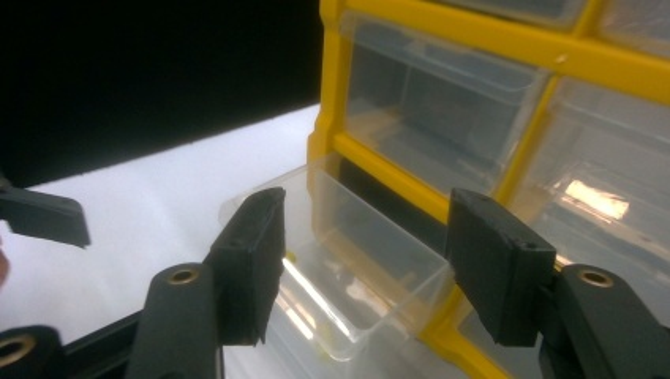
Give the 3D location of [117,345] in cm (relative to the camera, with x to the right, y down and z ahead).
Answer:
(-4.0, 2.9, 6.2)

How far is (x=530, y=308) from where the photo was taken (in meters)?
0.072

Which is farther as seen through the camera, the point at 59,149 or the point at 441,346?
the point at 59,149

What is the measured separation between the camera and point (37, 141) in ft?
1.154

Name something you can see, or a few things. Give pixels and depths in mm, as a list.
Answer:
- drawer (348, 297): 277 mm

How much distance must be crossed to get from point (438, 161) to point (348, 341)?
4.42 inches

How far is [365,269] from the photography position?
266mm

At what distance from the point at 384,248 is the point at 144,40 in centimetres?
34.0

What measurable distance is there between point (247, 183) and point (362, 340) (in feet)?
0.904

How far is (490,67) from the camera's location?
14.8 cm

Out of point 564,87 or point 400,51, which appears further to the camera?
point 400,51

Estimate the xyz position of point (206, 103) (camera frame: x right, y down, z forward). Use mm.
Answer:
(-168, -112, 449)

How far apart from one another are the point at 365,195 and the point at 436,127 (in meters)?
0.079

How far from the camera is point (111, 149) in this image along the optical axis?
40.0cm

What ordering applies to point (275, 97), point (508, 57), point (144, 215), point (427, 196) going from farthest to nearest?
1. point (275, 97)
2. point (144, 215)
3. point (427, 196)
4. point (508, 57)

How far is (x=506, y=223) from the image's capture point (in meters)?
0.078

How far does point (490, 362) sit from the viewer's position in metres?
0.223

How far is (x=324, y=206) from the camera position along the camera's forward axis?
0.857ft
